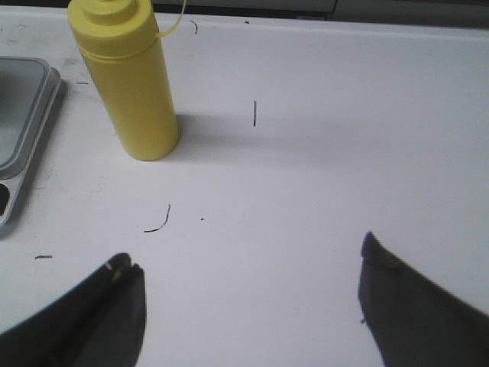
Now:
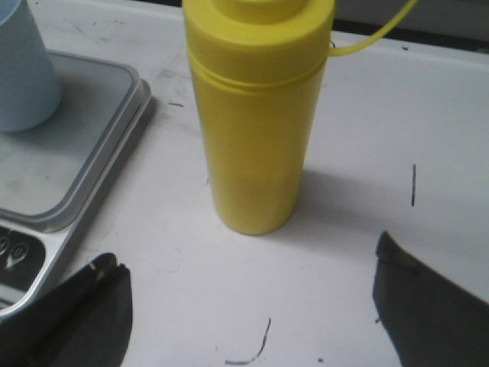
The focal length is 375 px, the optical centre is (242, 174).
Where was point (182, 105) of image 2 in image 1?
[87, 83]
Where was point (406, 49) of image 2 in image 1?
[248, 22]
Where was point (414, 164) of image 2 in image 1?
[255, 100]
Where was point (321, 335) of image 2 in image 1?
[201, 208]
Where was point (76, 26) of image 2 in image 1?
out of view
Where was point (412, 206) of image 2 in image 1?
[254, 126]
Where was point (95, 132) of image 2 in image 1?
[25, 108]
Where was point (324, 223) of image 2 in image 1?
[199, 146]
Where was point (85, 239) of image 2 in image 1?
[33, 184]
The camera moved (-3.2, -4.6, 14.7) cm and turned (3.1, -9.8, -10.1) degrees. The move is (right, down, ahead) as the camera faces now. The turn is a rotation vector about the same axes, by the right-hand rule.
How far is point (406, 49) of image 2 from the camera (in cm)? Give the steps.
Match in image 1: (248, 22)
Lens distortion: small
Corrected for the turn = (248, 22) rotated by (-3.1, 9.8, 10.1) degrees = (337, 51)
Parallax in x = 337 − 406 = -69 px
Pixels from centre = 337 − 242 = 95 px
Depth = (focal length × move right − pixels from centre × move ahead) ÷ parallax = (375 × (-3.2) − 95 × 14.7) ÷ (-69) = (-1200 − 1396.5) ÷ (-69) = -2596.5 ÷ (-69) = 37.6 cm
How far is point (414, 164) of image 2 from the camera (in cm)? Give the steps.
Match in image 1: (255, 100)
Lens distortion: small
Corrected for the turn = (255, 100) rotated by (-3.1, 9.8, 10.1) degrees = (331, 129)
Parallax in x = 331 − 414 = -83 px
Pixels from centre = 331 − 242 = 89 px
Depth = (focal length × move right − pixels from centre × move ahead) ÷ parallax = (375 × (-3.2) − 89 × 14.7) ÷ (-83) = (-1200 − 1308.3) ÷ (-83) = -2508.3 ÷ (-83) = 30.2 cm
